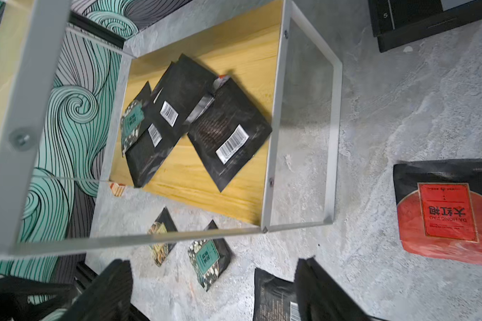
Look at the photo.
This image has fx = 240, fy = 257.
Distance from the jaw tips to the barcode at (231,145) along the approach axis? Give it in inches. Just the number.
5.4
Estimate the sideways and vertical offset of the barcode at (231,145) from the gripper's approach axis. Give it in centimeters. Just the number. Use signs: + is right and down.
[2.1, 2.2]
